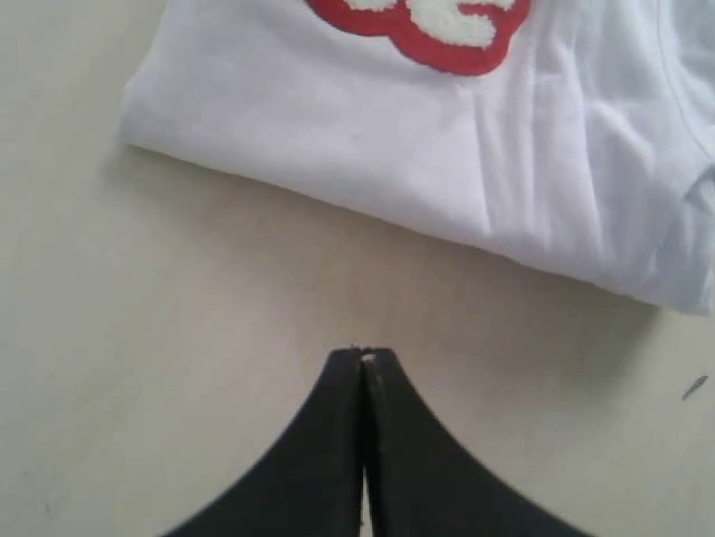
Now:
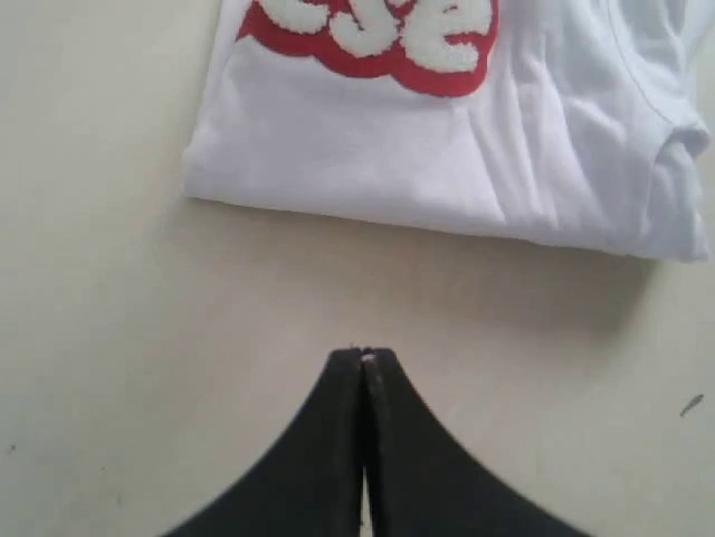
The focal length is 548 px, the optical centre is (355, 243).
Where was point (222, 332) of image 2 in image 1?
[164, 313]
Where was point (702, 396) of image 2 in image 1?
[706, 377]
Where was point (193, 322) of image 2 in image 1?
[129, 302]
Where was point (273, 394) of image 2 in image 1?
[225, 384]
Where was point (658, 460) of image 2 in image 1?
[658, 448]
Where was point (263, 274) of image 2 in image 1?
[211, 245]
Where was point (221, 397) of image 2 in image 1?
[164, 389]
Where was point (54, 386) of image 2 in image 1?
out of view
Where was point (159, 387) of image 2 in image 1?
[89, 379]
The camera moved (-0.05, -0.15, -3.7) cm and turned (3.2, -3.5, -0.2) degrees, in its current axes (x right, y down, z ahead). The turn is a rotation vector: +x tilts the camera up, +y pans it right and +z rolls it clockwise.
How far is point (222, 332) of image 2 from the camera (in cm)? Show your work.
Match in image 1: (164, 313)
Lens distortion: small
Without the rotation = (164, 313) rotated by (-3.2, 3.5, 0.2) degrees = (199, 342)
Shift in x = 199 - 222 = -23 px
Pixels from centre = 199 - 355 = -156 px
Depth = (focal length * move right - pixels from centre * move ahead) / shift = (548 * (-0.05) - (-156) * (-3.7)) / (-23) = (-27.4 - 577.2) / (-23) = -604.6 / (-23) = 26.3 cm
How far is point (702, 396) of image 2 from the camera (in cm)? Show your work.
Match in image 1: (706, 377)
Lens distortion: small
Without the rotation = (706, 377) rotated by (-3.2, 3.5, 0.2) degrees = (761, 418)
Shift in x = 761 - 702 = 59 px
Pixels from centre = 761 - 355 = 406 px
Depth = (focal length * move right - pixels from centre * move ahead) / shift = (548 * (-0.05) - 406 * (-3.7)) / 59 = (-27.4 - (-1502.2)) / 59 = 1474.8 / 59 = 25.0 cm
